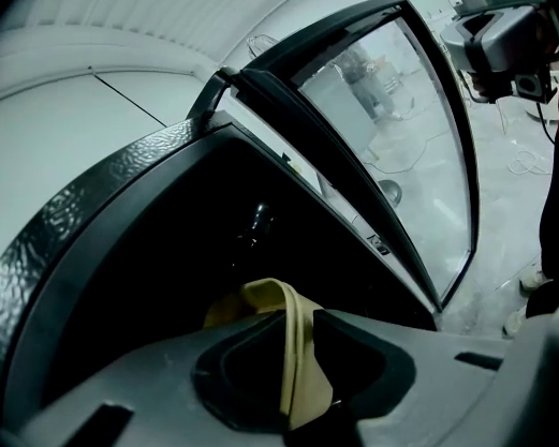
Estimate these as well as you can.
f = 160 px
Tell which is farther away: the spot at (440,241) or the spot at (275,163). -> the spot at (440,241)
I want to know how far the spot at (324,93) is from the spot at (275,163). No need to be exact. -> 0.11 metres
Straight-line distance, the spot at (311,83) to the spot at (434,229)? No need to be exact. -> 1.13 metres
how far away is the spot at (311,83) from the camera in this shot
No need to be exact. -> 0.14 metres
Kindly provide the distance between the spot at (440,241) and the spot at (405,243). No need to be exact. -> 0.88 metres
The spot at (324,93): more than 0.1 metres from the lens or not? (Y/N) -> Y
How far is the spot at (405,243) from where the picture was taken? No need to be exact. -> 0.22 metres
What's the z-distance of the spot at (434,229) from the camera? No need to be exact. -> 0.75 metres
